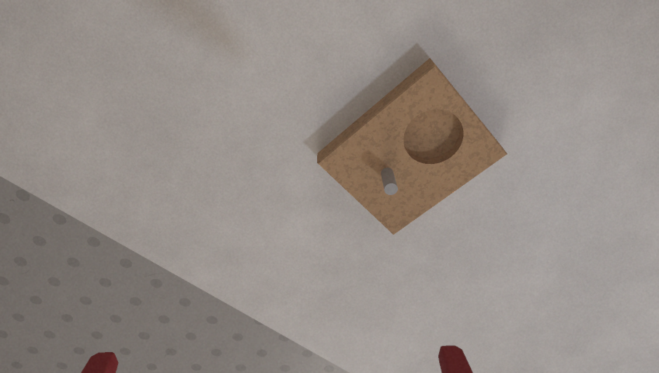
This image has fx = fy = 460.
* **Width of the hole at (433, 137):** 2.5 cm
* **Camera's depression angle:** 60°
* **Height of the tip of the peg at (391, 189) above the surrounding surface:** 1.4 cm
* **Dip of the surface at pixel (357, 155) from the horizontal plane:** 0°
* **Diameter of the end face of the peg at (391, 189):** 0.5 cm
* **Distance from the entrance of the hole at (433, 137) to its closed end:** 0.6 cm
